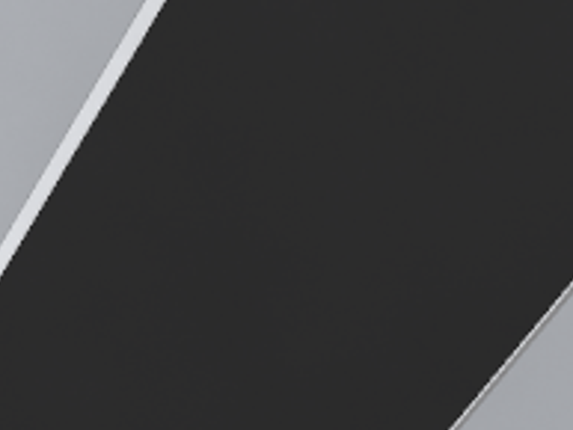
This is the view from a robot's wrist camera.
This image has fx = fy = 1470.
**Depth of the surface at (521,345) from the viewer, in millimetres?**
209 mm.

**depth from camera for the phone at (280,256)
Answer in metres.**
0.204 m.

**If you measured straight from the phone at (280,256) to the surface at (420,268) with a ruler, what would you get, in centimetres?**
1.9 cm.

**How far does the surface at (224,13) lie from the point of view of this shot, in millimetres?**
189 mm.

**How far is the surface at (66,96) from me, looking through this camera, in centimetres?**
20.3 cm.

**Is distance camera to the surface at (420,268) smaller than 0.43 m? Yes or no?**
Yes.

